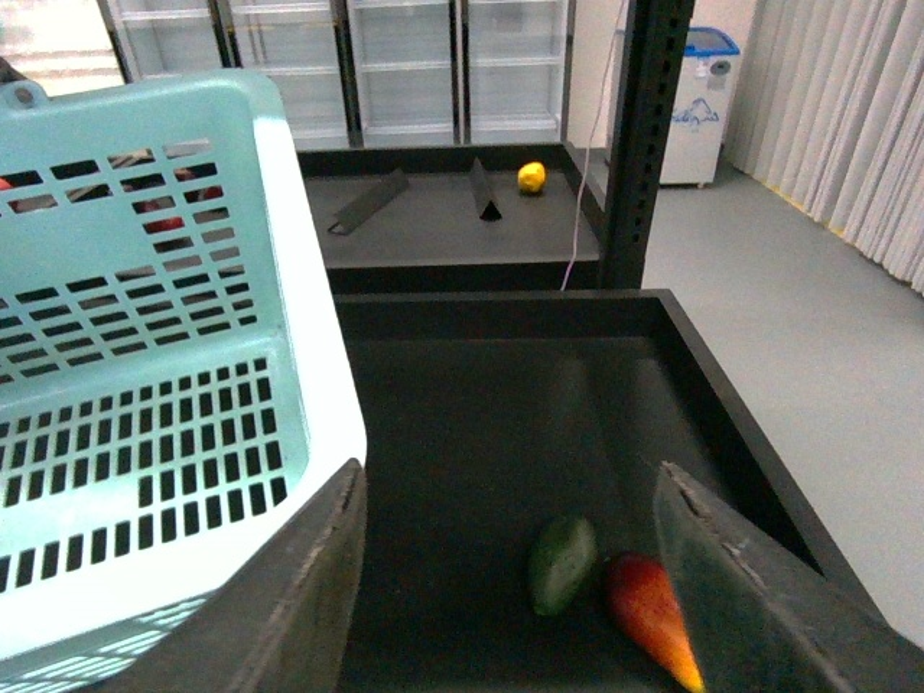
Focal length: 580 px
[request] Check whether the elongated red fruit seen at (x=643, y=605) sits less than 19 cm away from the jaw tips.
[reply] no
